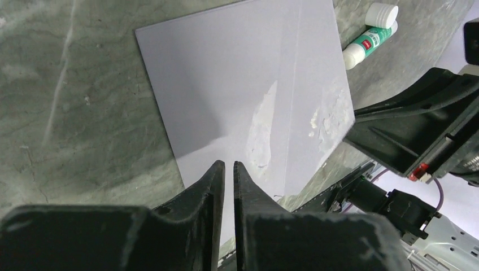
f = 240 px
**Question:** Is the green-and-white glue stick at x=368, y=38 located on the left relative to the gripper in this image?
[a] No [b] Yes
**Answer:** [a]

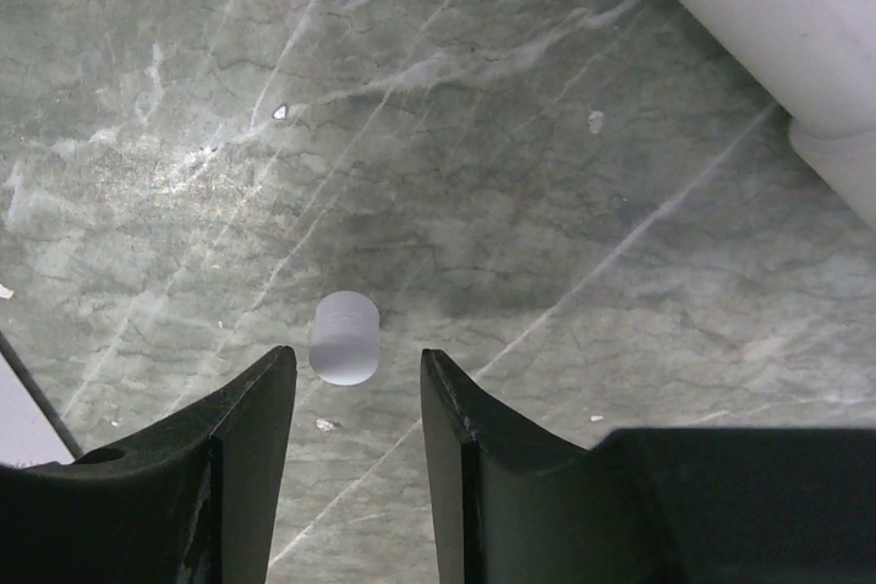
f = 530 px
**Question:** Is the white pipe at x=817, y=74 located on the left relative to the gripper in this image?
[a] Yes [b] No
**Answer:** [b]

